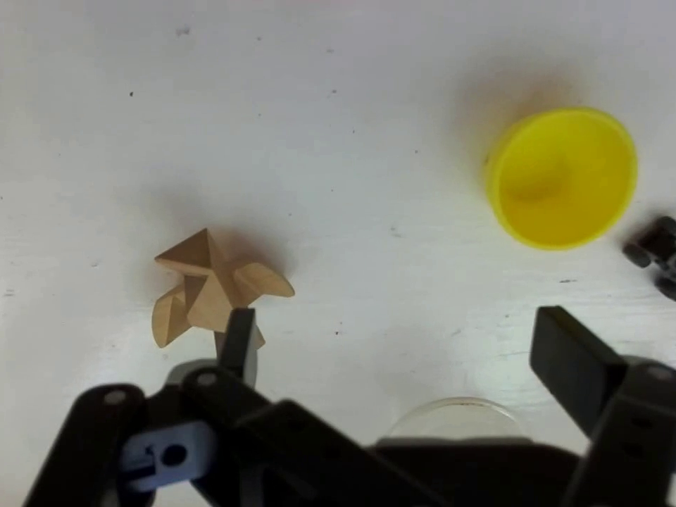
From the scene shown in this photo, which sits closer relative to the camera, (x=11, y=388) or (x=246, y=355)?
(x=246, y=355)

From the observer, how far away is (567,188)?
24.0cm

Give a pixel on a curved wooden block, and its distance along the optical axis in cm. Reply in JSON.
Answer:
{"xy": [265, 281], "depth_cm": 23.9}

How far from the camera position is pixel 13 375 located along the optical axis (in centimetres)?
27.8

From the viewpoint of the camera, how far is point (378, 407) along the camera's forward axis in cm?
28.8

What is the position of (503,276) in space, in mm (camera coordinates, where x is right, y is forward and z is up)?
(82, 264, -11)

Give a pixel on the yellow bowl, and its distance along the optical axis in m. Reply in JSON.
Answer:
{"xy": [565, 179], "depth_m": 0.242}

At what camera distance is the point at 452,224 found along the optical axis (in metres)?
0.255

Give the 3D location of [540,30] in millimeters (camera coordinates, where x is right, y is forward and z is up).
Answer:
(86, 229, 95)

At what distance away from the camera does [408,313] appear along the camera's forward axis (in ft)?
0.885

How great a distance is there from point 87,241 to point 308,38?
14.6 cm

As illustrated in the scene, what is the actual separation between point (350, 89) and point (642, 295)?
17.7cm

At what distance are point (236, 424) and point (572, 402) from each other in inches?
3.72

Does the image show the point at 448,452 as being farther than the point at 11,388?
No

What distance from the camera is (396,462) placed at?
0.283ft

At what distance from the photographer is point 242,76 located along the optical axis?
0.757 ft

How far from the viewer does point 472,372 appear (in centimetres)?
28.1

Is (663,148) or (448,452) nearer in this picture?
(448,452)

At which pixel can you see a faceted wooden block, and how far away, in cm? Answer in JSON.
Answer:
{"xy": [213, 302], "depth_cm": 23.3}

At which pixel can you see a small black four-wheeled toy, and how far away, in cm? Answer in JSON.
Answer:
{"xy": [670, 257], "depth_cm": 24.9}

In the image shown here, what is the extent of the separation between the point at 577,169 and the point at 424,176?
0.216ft
